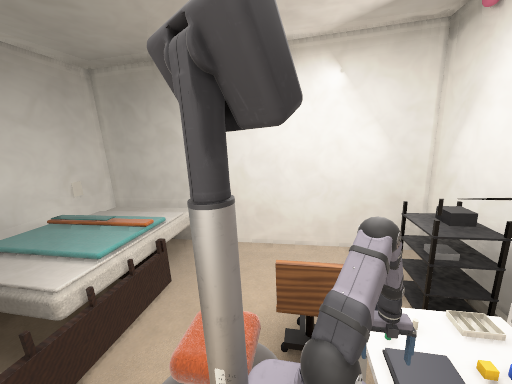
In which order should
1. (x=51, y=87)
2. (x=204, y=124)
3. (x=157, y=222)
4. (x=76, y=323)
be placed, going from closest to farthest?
(x=204, y=124), (x=76, y=323), (x=157, y=222), (x=51, y=87)

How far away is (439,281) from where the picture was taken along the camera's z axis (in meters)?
2.025

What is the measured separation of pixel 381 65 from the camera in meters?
2.819

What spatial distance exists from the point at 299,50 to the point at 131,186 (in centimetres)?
355.3

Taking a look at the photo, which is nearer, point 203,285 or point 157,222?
point 203,285

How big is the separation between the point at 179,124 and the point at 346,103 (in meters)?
2.543

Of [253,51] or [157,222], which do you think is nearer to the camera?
[253,51]

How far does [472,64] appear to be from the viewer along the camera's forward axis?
88.41 inches

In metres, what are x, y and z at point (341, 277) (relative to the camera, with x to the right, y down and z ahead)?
(0.181, 0.181, 0.464)

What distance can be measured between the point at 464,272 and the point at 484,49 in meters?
2.151

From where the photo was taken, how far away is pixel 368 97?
2929 mm

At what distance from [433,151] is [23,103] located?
537.5 cm

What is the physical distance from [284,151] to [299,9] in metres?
1.650

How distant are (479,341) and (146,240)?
8.734 feet

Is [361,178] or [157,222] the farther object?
[361,178]

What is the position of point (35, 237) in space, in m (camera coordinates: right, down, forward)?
(-2.374, 0.490, 2.362)

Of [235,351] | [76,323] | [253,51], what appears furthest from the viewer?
[76,323]

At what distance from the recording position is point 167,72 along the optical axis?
9.70 inches

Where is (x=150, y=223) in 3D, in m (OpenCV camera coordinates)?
(-1.227, 0.366, 2.552)

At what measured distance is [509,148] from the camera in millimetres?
1846

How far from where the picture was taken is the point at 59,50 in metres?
2.919

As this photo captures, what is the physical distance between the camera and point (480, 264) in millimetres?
1779

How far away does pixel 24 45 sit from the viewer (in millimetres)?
2736
